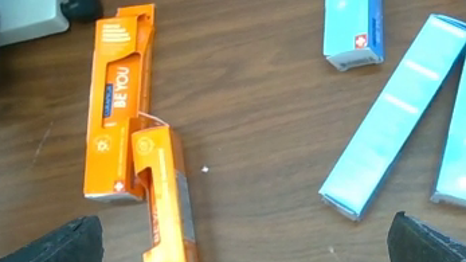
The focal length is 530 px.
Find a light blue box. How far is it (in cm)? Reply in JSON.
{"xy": [364, 163], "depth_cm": 37.3}
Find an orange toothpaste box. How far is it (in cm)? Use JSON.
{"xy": [120, 94], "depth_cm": 44.6}
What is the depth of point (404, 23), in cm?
43.2
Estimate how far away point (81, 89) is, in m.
0.485
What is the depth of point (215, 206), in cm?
42.8
